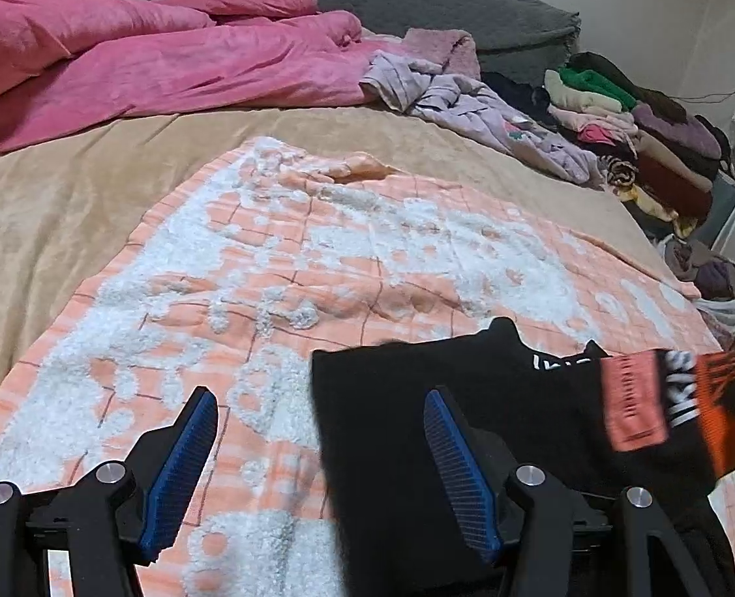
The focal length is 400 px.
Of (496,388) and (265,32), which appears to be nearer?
(496,388)

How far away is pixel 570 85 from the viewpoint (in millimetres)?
1533

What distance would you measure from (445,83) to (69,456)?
1.077 meters

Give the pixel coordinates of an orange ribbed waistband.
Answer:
(727, 410)

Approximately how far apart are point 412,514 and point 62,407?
8.69 inches

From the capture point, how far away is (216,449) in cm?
20.9

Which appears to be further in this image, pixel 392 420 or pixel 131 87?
pixel 131 87

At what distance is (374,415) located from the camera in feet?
0.807

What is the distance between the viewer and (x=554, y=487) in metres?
0.070

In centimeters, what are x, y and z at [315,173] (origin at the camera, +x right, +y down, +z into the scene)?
(-6.2, -15.7, 48.4)

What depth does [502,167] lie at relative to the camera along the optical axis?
2.639 feet

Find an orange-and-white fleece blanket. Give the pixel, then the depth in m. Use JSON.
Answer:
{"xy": [319, 247], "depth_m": 0.386}

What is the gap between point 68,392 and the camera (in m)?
0.199

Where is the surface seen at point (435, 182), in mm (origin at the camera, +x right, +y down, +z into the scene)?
(108, -177, 596)

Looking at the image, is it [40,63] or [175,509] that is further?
[40,63]

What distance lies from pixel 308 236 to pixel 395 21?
5.582 feet

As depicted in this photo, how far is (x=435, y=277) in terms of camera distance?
14.83 inches

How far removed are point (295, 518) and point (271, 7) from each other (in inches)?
64.27

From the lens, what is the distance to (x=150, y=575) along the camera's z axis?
144 millimetres

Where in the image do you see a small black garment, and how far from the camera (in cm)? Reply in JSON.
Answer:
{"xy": [390, 447], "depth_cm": 23.1}

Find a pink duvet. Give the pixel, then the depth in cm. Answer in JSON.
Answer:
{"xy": [13, 58], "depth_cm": 32.8}
